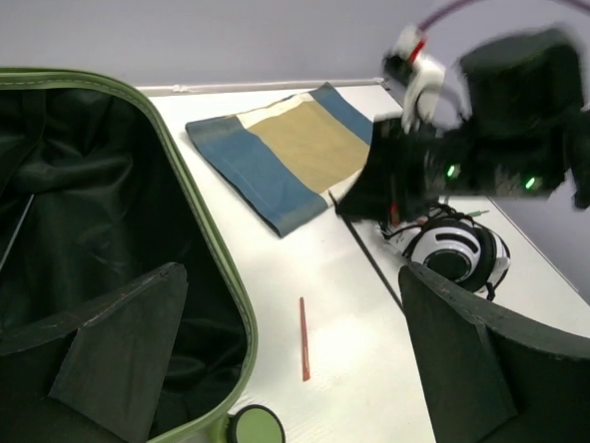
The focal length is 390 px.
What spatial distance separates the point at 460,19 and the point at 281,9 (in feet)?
1.309

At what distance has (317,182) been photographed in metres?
0.631

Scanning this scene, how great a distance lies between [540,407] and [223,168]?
55.0cm

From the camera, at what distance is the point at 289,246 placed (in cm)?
54.2

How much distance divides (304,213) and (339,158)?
6.14 inches

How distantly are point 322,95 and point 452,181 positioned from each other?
52.1 centimetres

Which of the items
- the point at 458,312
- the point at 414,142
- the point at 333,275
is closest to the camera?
the point at 458,312

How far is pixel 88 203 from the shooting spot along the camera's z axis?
452mm

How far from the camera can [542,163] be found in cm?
27.2

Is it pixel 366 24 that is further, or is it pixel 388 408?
pixel 366 24

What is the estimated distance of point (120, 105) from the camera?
470mm

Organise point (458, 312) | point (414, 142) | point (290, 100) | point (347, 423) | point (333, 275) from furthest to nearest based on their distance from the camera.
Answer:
point (290, 100), point (333, 275), point (347, 423), point (414, 142), point (458, 312)

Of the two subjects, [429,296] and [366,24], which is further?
[366,24]

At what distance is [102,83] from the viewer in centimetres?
45.6

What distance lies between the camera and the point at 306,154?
660 millimetres

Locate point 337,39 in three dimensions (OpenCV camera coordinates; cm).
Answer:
(8.7, -36.9, 78.6)

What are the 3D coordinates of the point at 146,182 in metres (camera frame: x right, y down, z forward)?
(-0.177, -0.047, 0.470)

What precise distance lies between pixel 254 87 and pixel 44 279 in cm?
51.0

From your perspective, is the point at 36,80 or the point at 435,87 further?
the point at 36,80

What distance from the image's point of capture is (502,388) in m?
0.070

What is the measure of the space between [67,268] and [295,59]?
1.879ft

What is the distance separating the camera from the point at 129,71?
61.8 cm

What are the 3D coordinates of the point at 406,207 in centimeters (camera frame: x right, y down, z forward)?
(9.7, -1.3, 33.7)
